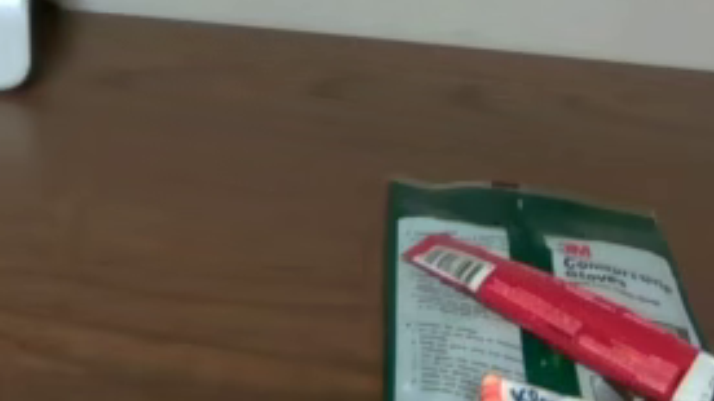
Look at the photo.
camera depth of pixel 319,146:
48.1 cm
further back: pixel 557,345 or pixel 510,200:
Pixel 510,200
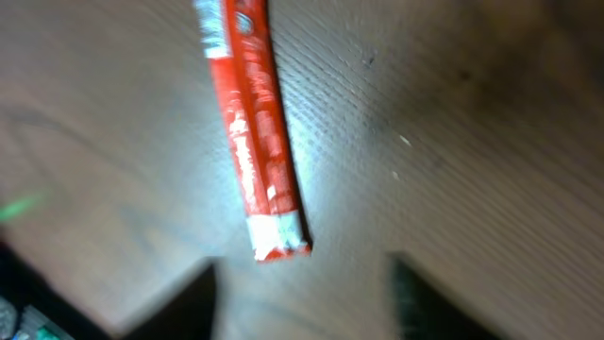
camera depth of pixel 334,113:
14.3 cm
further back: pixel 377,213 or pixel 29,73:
Pixel 29,73
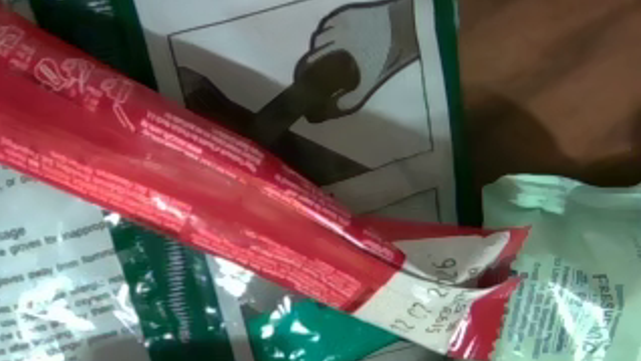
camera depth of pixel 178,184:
12.5 cm
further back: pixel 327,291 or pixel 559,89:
Pixel 559,89
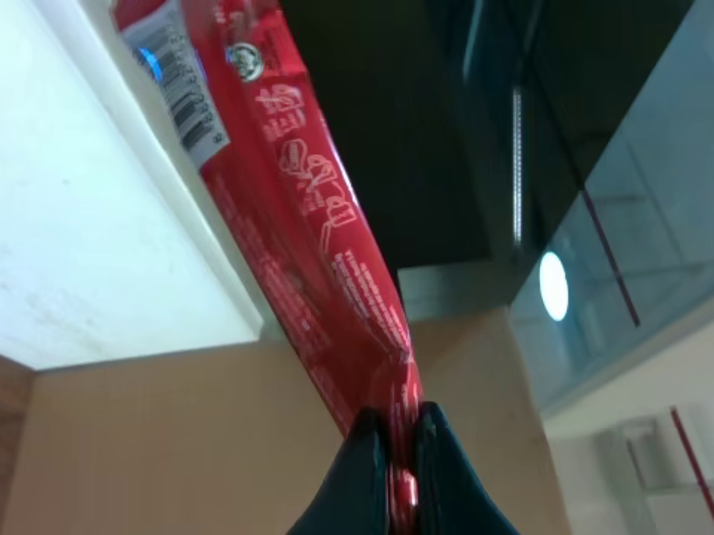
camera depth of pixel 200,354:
78.5 cm
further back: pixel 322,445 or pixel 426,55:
Pixel 322,445
